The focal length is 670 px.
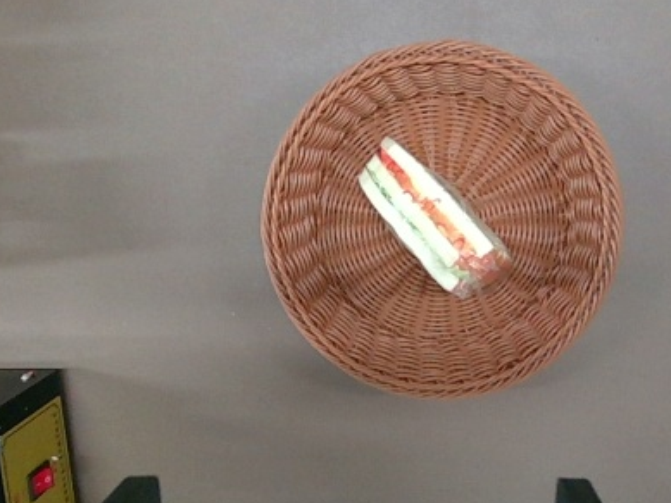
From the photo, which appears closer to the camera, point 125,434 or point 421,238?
point 421,238

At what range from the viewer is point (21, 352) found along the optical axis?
671mm

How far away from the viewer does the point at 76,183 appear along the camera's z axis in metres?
0.634

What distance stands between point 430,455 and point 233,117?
0.361m

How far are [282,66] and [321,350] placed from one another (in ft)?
0.809

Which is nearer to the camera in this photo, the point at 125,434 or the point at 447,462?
the point at 447,462

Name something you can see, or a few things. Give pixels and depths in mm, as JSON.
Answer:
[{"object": "pale sandwich", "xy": [433, 217], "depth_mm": 490}, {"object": "reddish woven basket", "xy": [325, 283], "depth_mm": 597}]

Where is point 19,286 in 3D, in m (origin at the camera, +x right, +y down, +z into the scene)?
(-0.292, 0.034, 0.659)

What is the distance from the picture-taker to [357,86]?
535mm

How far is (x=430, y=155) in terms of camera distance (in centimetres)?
57.0

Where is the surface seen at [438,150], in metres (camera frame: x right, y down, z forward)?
(0.089, -0.086, 0.569)

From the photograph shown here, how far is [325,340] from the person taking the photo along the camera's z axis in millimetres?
573

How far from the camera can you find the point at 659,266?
0.569 meters

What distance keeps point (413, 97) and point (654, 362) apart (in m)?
0.326

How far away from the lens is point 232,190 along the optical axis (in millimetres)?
615

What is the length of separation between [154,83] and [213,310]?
0.208 m

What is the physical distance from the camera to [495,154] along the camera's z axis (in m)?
0.560

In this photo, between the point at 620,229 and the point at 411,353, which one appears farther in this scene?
the point at 411,353
